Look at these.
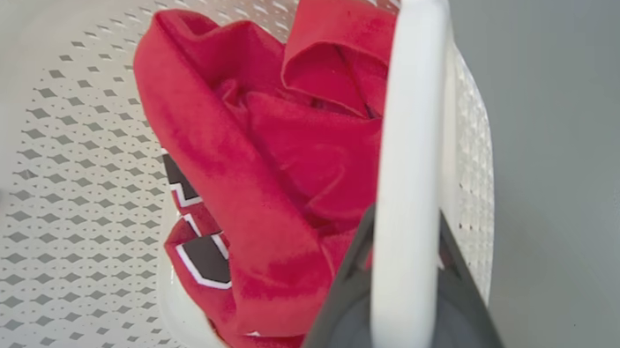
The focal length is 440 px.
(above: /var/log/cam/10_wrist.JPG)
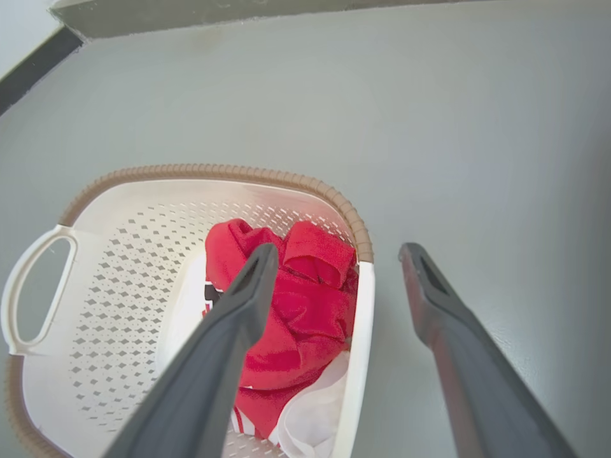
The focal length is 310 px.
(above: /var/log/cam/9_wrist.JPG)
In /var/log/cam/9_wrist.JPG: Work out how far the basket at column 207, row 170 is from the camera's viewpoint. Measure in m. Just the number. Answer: 0.264
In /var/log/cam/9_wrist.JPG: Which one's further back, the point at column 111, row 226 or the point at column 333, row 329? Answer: point at column 111, row 226
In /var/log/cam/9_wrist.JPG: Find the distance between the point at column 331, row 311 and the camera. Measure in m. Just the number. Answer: 0.262
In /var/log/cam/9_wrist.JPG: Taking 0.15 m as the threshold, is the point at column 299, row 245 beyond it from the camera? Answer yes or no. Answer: Yes.
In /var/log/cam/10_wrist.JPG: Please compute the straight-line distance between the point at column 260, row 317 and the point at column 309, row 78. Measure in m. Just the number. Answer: 0.095
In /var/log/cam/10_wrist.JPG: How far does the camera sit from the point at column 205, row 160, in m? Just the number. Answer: 0.177
